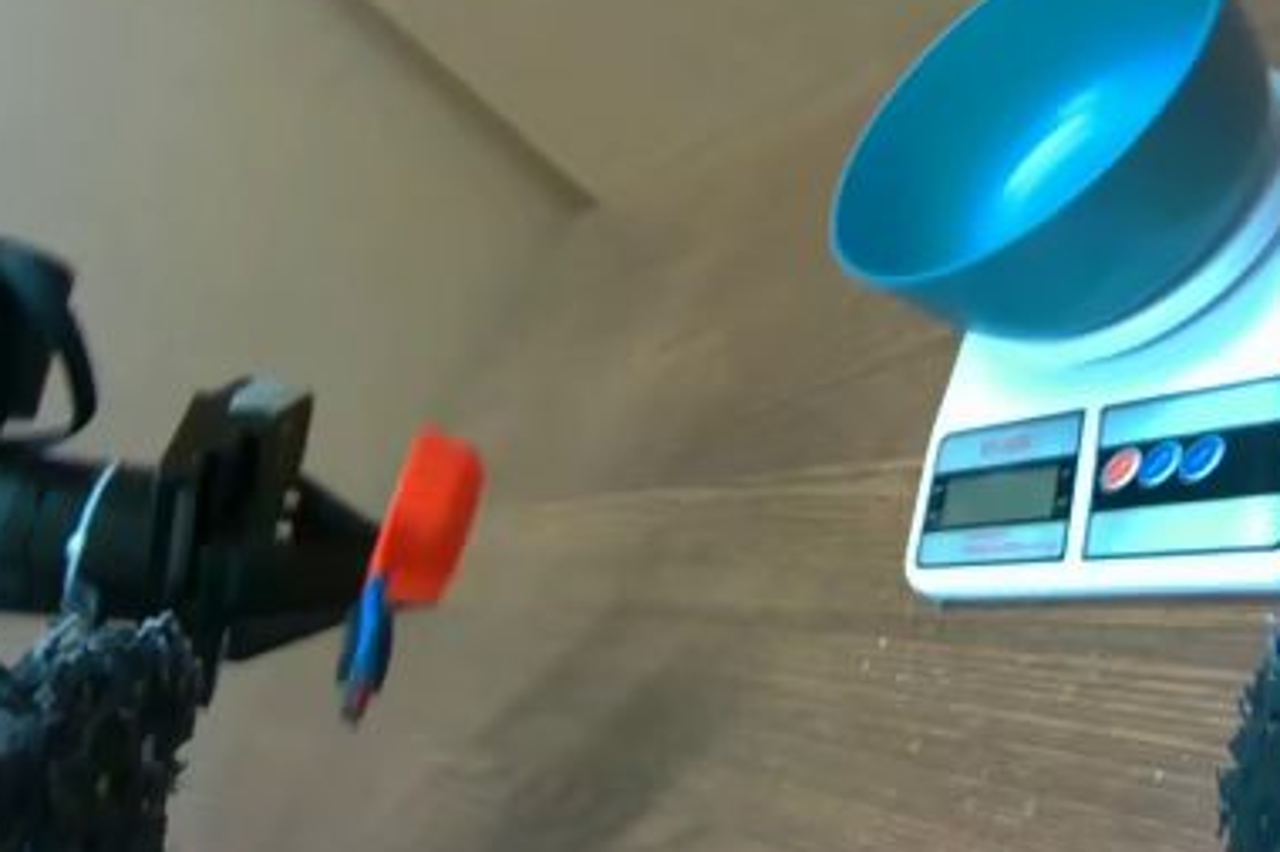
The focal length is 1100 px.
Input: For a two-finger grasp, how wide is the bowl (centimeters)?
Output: 13.5 centimetres
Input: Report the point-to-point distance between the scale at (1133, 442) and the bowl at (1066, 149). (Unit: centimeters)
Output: 14.2 centimetres
